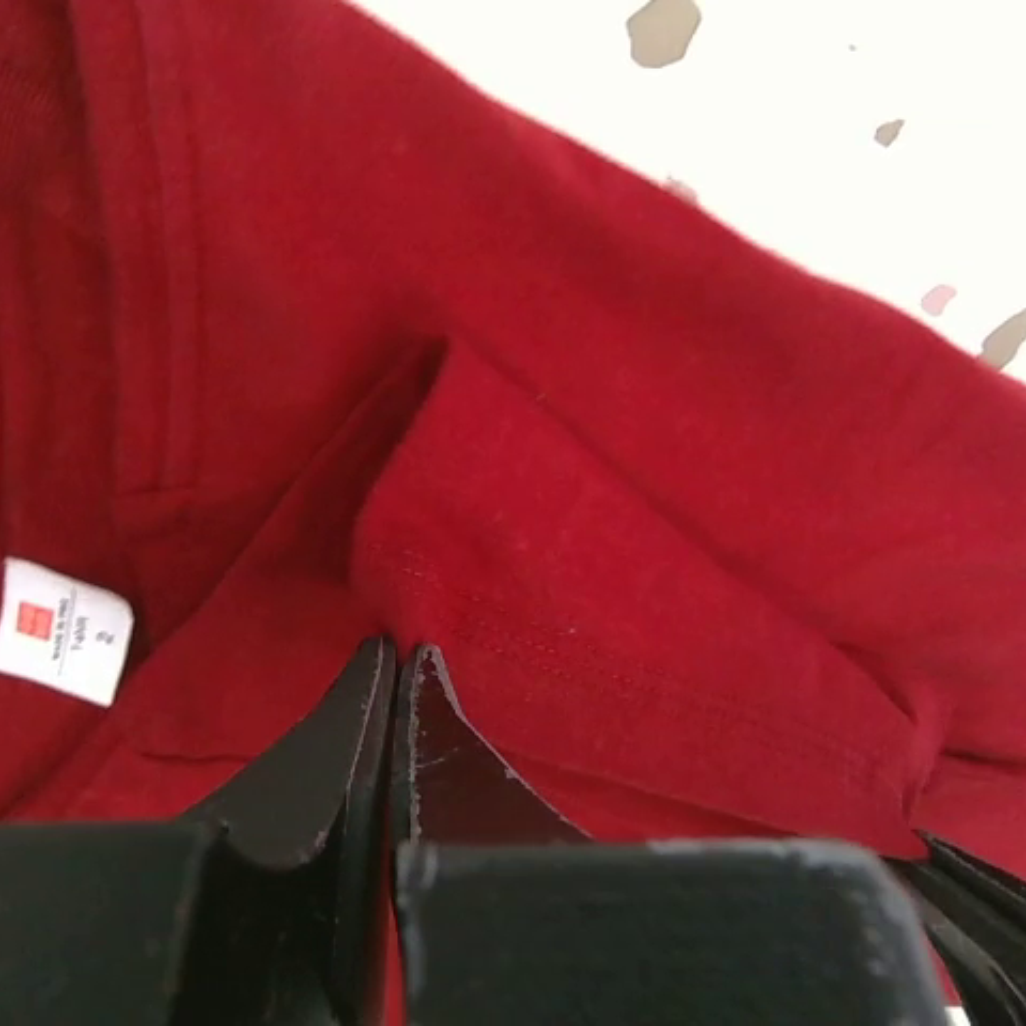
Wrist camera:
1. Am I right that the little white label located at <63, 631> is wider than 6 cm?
No.
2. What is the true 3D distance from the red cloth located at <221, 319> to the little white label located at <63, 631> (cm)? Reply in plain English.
About 7.0 cm apart.
